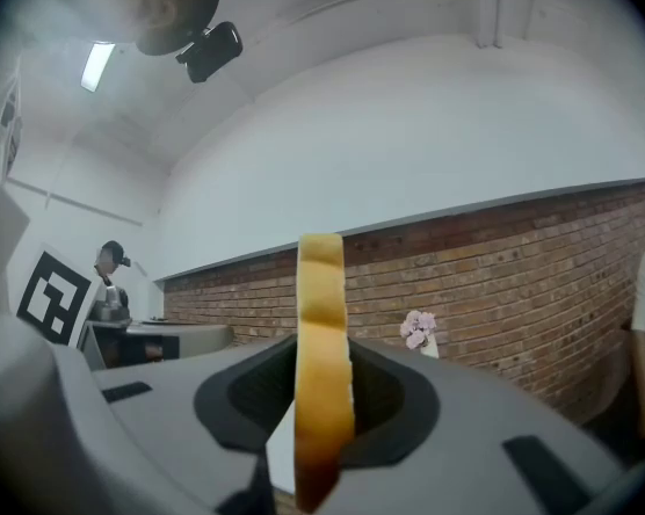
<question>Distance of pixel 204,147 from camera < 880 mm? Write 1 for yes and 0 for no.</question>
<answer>0</answer>
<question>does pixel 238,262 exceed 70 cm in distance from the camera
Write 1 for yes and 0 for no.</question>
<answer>1</answer>
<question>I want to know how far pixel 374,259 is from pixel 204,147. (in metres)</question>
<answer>around 2.082 m</answer>
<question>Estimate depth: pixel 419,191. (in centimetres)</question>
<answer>around 64.0 cm</answer>
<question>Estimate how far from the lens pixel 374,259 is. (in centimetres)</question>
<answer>around 80.9 cm</answer>
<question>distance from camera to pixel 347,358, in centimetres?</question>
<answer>around 9.6 cm</answer>
